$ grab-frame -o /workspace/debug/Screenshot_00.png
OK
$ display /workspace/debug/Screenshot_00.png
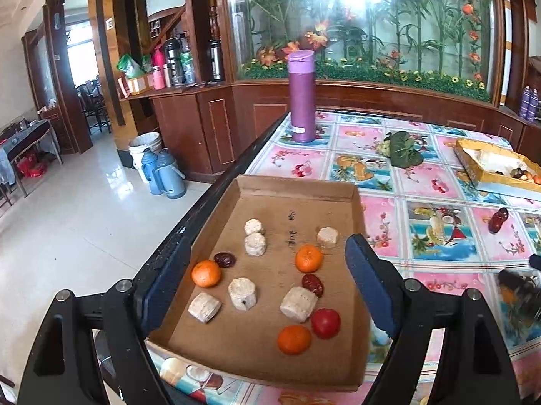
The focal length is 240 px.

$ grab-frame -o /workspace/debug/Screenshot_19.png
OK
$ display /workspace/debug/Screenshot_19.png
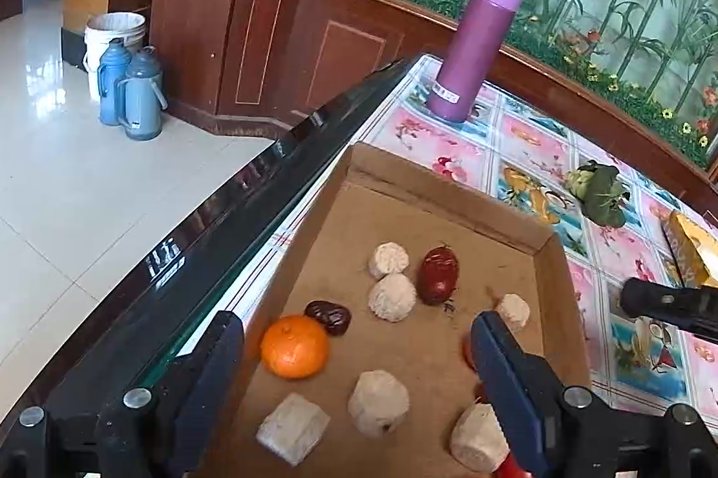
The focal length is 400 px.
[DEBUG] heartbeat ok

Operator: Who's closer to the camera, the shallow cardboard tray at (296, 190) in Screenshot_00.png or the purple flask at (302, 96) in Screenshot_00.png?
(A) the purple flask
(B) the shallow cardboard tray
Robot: B
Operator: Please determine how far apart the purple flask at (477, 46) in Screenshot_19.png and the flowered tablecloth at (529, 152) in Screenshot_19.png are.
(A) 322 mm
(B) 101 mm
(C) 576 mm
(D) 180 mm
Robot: D
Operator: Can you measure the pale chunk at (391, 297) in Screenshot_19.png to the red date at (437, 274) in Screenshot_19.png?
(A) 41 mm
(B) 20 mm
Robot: A
